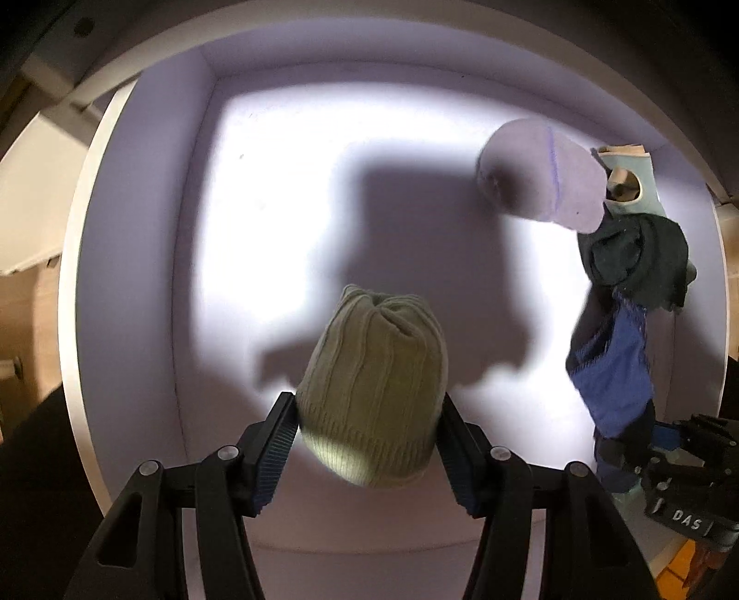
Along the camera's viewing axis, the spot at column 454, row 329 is 14.7 cm out.
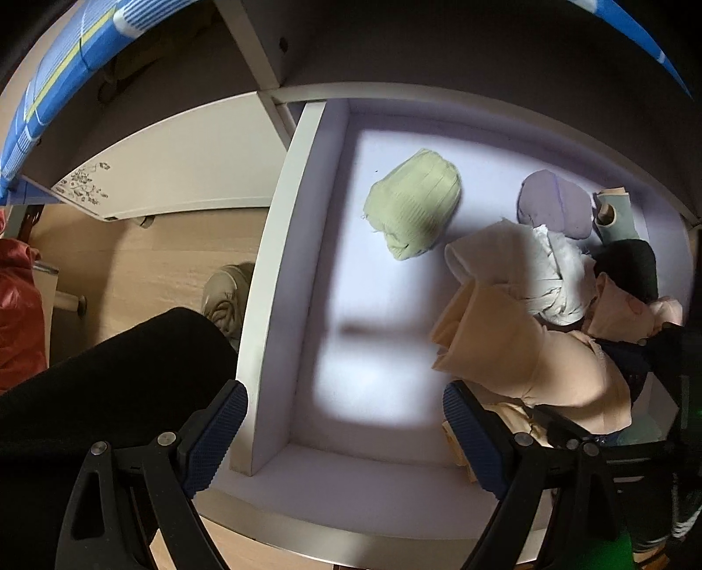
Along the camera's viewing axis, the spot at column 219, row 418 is 8.1 cm out.
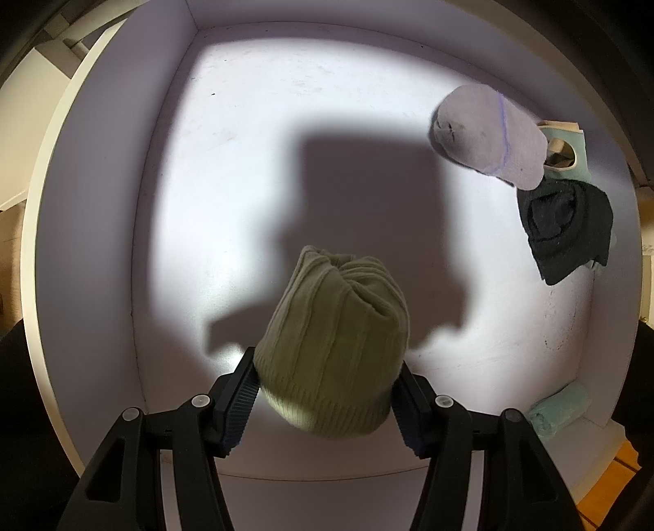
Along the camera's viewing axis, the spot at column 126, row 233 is 10.2 cm out.
